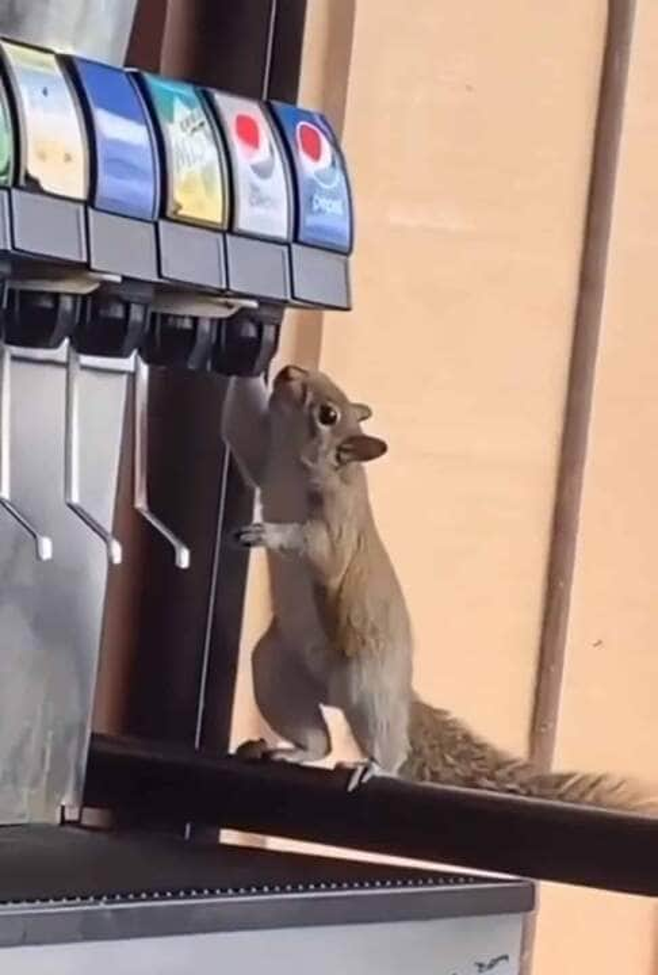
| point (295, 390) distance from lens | 90.5 inches. |
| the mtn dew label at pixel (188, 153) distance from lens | 68.4 inches. |
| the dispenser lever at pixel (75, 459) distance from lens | 71.7 inches. |
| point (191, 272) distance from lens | 68.2 inches. |
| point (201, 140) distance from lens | 68.8 inches. |
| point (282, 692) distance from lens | 90.6 inches. |
